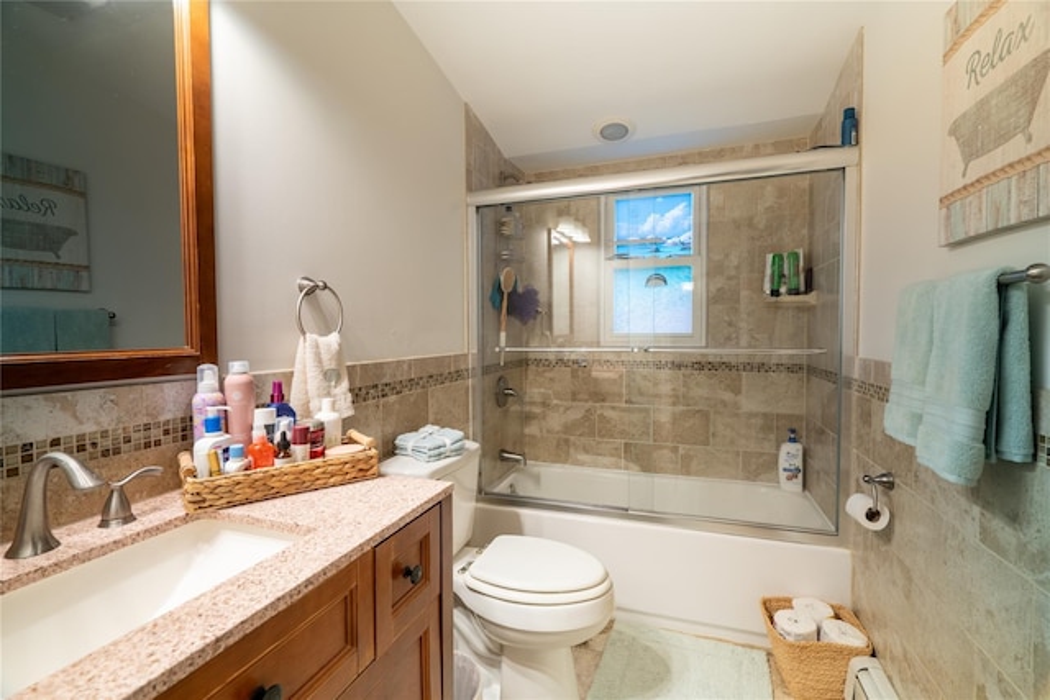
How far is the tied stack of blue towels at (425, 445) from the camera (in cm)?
152.1
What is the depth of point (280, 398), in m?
1.11
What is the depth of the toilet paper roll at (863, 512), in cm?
138.5
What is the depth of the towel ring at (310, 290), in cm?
125.6
